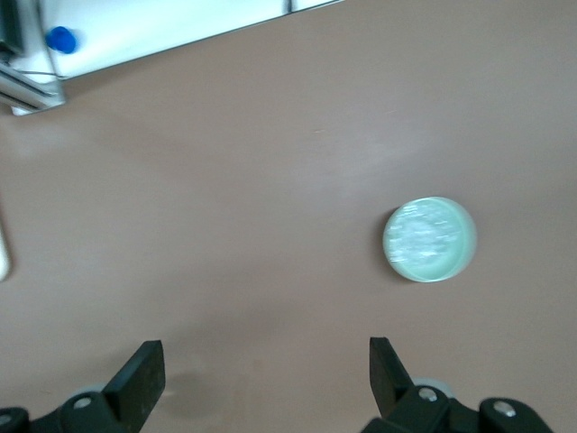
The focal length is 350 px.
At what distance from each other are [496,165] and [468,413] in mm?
607

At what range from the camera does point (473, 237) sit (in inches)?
23.64

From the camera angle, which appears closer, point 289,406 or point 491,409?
point 491,409

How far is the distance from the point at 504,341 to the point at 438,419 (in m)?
0.64

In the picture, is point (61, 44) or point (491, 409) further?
point (61, 44)

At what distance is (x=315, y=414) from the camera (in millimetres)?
610

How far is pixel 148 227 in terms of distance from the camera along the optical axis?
0.60m

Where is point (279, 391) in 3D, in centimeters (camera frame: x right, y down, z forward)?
(-1.9, 30.5, 60.8)

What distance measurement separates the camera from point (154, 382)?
0.456 ft

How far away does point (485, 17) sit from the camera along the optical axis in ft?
1.96

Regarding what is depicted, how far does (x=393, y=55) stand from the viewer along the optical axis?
0.60m

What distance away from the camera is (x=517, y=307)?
2.005 feet

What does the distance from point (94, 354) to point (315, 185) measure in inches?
19.13

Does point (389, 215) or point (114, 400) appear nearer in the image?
point (114, 400)

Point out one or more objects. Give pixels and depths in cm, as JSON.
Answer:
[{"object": "bowl", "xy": [431, 239], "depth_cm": 58.3}]

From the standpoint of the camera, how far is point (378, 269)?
0.60 meters

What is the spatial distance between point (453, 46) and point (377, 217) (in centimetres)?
32.4

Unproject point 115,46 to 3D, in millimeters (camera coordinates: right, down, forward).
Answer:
(-294, -289, 582)
